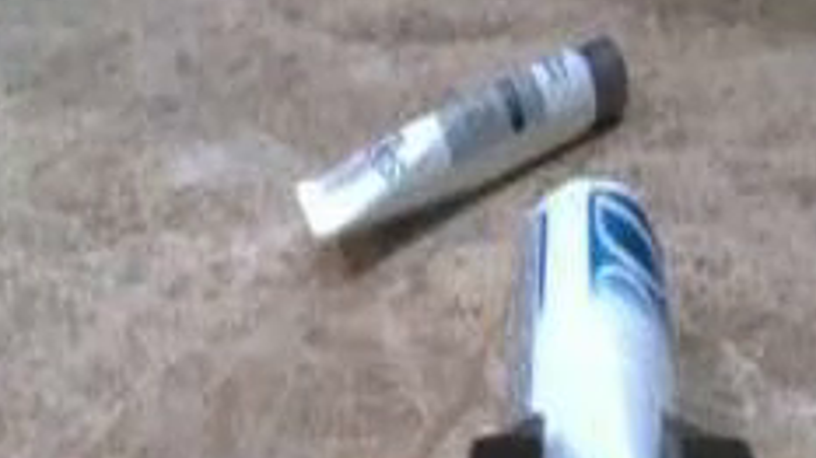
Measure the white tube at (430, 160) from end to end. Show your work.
Actual span ≈ 11.3 cm
Edge pixels: (306, 221), (624, 67)
Span in pixels = sqrt((624 - 306)^2 + (221 - 67)^2) = 353 px
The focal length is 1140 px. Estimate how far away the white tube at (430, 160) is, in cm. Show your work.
Depth = focal length * actual span / span in pixels = 1140 * 11.3 / 353 = 36.5 cm
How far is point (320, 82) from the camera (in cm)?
45.9
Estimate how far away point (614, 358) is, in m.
0.230
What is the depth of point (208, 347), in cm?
33.6
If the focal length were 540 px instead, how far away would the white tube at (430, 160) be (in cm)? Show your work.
Depth = focal length * actual span / span in pixels = 540 * 11.3 / 353 = 17.3 cm
